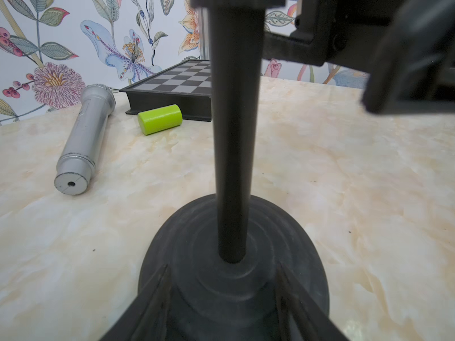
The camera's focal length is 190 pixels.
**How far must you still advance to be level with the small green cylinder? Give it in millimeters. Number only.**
212

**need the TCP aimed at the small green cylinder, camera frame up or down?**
up

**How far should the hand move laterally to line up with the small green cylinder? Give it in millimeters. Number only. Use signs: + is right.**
-84

